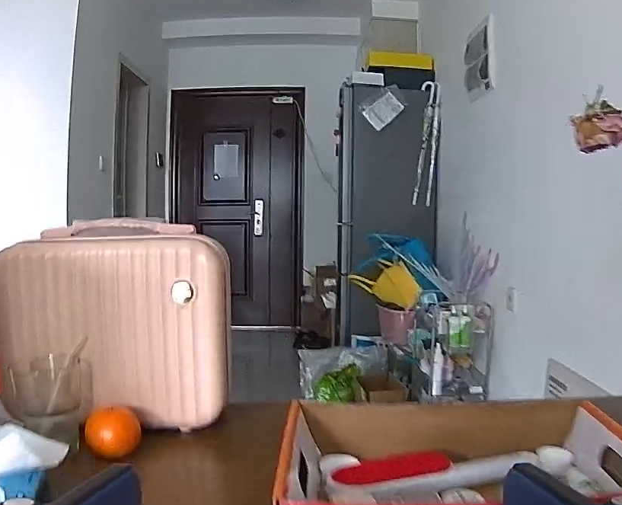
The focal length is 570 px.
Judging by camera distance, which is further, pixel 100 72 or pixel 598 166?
pixel 100 72

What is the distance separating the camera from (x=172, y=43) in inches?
187.86

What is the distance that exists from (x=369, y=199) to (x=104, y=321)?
9.018 feet

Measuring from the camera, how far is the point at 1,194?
270.6cm

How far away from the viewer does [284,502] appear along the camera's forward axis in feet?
1.205

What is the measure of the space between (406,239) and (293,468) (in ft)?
8.784

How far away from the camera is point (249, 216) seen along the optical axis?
506.9 cm

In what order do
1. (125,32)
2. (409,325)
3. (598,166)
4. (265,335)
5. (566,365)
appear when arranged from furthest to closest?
1. (265,335)
2. (125,32)
3. (409,325)
4. (566,365)
5. (598,166)

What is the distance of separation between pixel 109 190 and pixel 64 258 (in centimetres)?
304.4

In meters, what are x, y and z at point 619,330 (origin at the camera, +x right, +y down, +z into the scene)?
(0.791, 0.179, 1.300)

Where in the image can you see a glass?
(49, 389)

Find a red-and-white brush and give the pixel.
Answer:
[396, 471]

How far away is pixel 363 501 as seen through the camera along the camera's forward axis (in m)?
0.425

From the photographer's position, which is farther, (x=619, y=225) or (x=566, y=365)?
(x=566, y=365)

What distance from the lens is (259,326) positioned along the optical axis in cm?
509.1

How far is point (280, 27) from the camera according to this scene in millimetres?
4580

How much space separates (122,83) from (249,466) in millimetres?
3774

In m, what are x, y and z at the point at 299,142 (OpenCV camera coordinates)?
(-0.104, -0.992, 5.047)

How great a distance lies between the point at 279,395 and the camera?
3299 millimetres

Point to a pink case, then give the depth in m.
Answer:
[110,324], 0.644 m
